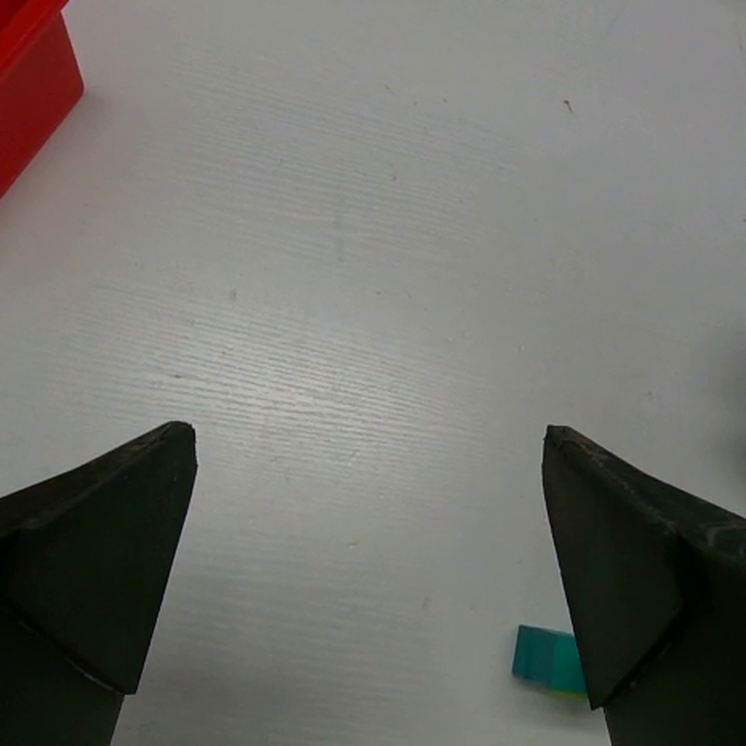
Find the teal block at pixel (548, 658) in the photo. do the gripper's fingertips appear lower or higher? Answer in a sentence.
In the photo, the gripper's fingertips appear higher than the teal block at pixel (548, 658).
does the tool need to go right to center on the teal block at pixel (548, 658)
yes
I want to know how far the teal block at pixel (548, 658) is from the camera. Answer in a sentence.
It's about 12.0 in away.
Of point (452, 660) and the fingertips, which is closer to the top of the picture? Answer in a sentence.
The fingertips are closer to the top edge than point (452, 660).
